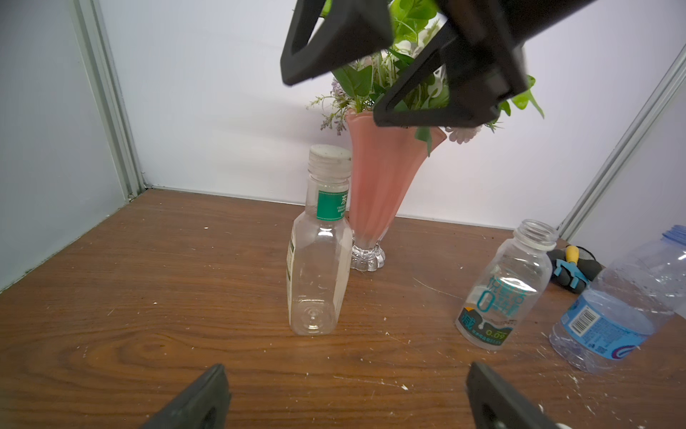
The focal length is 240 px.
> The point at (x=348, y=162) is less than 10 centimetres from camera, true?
No
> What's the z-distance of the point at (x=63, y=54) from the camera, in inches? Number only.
15.4
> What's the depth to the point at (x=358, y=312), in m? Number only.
0.334
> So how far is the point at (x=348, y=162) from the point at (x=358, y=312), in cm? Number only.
20.2
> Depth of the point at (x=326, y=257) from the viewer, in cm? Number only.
25.1
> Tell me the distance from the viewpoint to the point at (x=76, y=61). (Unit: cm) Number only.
40.9
